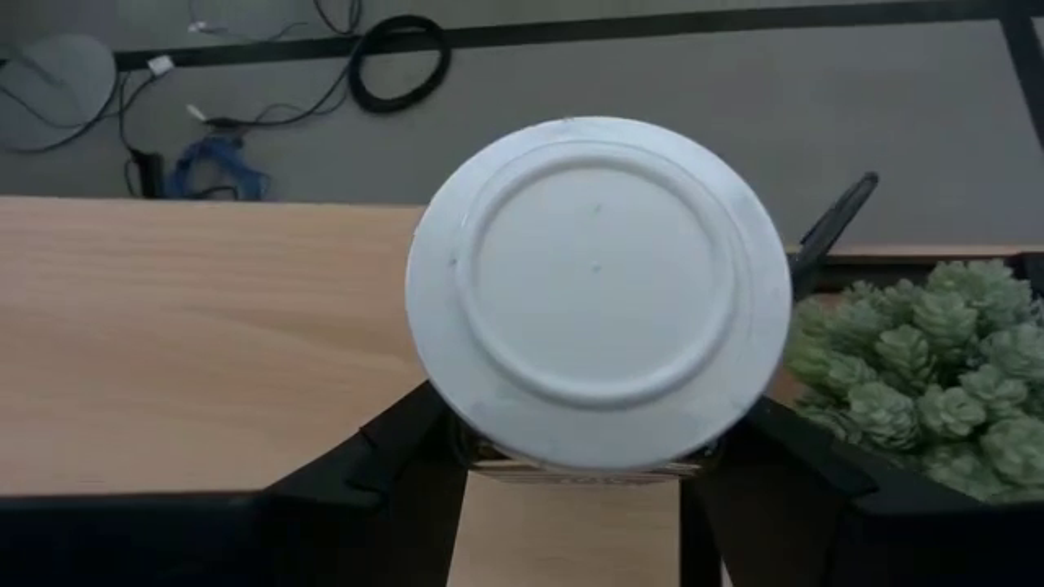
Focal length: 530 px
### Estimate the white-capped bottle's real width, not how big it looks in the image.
48 mm

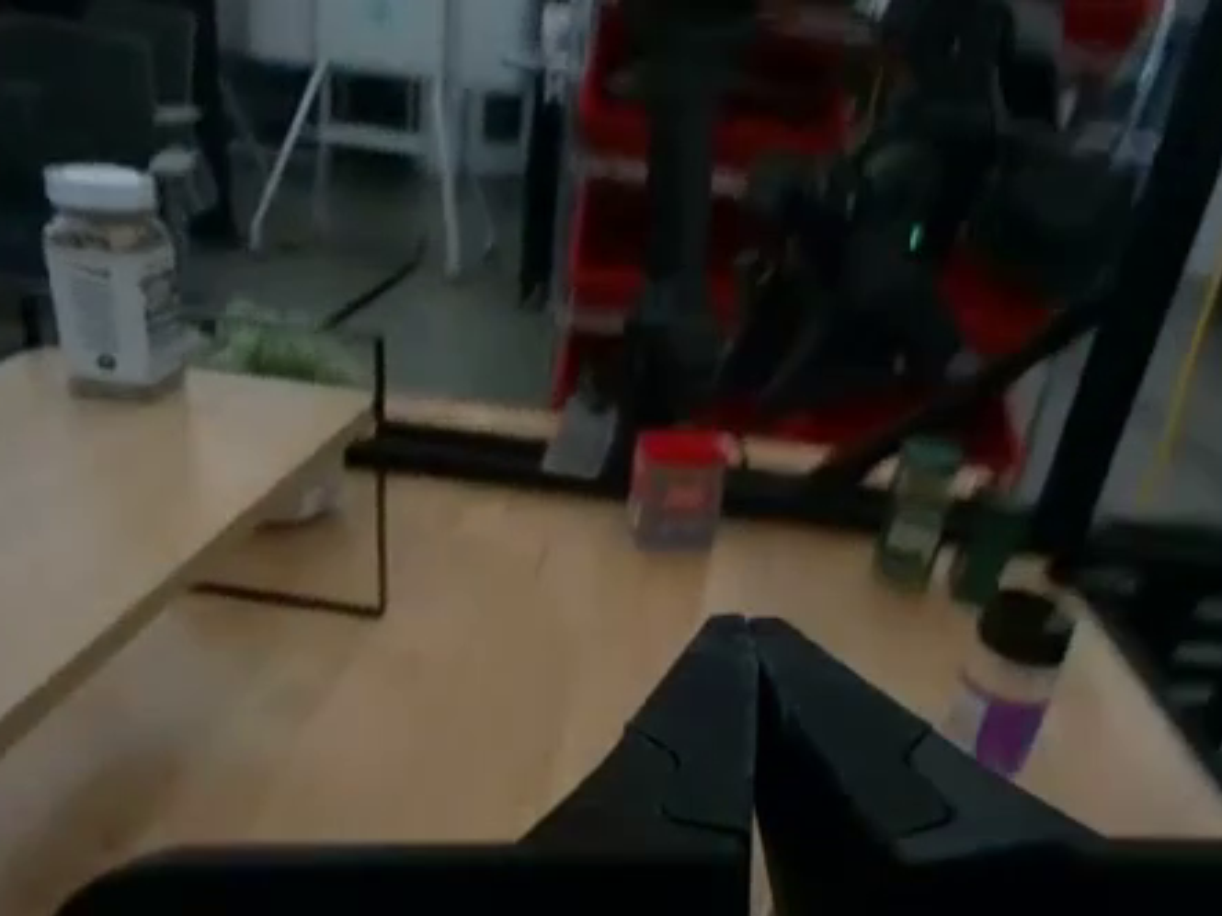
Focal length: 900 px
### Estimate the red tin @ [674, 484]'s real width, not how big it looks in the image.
70 mm

